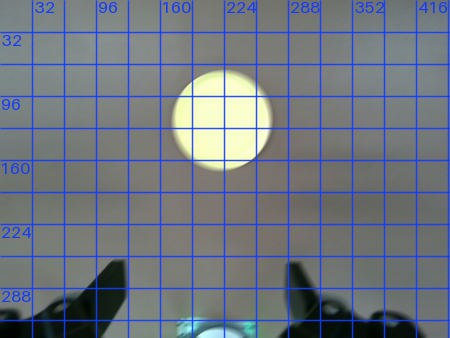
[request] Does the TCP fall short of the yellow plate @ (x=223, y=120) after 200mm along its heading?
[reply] Yes
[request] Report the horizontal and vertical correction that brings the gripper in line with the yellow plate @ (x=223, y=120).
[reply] Right: 8mm / up: 113mm
